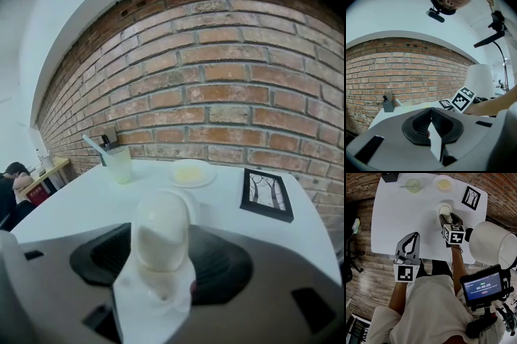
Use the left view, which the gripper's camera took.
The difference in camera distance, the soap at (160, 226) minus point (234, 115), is -0.167 meters.
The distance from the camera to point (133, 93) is 0.310 meters.
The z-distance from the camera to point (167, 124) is 0.334 meters.
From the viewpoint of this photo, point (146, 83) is 0.281 meters away.
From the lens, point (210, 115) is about 0.275 meters away.
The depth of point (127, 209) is 0.217 meters.
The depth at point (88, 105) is 0.397 meters.
